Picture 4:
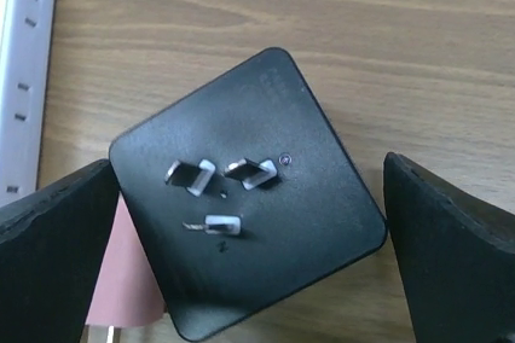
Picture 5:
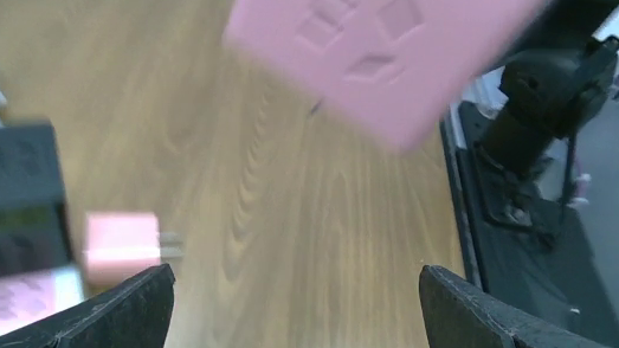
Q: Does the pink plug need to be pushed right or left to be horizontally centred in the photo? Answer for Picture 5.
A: right
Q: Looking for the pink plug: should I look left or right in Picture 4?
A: left
